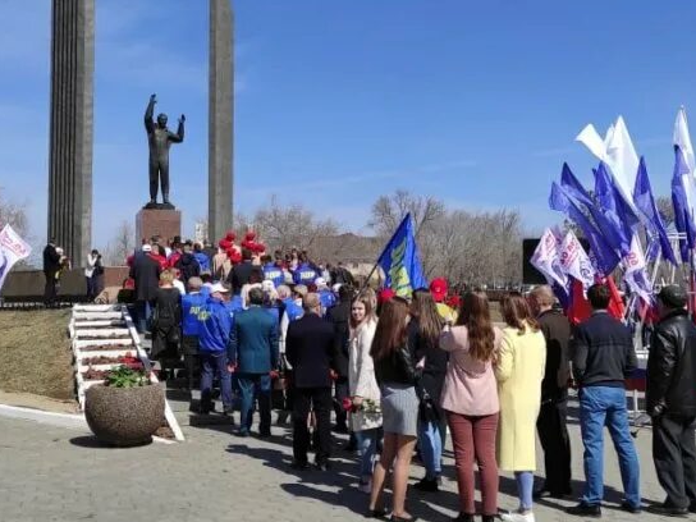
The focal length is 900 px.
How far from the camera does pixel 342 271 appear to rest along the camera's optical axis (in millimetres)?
13235

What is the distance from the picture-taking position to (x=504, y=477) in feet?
28.8

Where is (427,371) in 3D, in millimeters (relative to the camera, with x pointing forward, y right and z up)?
(7662, 663, -923)

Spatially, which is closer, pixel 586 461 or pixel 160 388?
pixel 586 461

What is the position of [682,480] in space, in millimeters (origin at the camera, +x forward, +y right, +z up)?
(7266, 2584, -1696)

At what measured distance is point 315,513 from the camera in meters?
7.21

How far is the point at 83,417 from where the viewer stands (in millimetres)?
12006

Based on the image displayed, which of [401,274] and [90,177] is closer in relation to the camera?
[401,274]

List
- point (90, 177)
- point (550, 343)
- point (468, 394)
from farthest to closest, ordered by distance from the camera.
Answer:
1. point (90, 177)
2. point (550, 343)
3. point (468, 394)

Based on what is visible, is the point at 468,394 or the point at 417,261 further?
the point at 417,261

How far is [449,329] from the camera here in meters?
6.62

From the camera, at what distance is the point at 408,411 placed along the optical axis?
270 inches

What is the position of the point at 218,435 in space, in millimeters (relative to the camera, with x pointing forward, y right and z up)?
(10982, -1584, -2122)

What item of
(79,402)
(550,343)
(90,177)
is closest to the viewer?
(550,343)

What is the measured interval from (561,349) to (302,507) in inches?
99.6

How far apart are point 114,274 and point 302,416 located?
632 inches

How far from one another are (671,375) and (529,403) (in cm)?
115

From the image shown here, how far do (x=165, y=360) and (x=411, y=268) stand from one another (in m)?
6.65

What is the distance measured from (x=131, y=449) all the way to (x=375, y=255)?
63346mm

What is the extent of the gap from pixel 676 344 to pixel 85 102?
2578cm

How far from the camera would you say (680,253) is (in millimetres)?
12607

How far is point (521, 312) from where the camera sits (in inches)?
272

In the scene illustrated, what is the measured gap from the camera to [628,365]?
755 cm
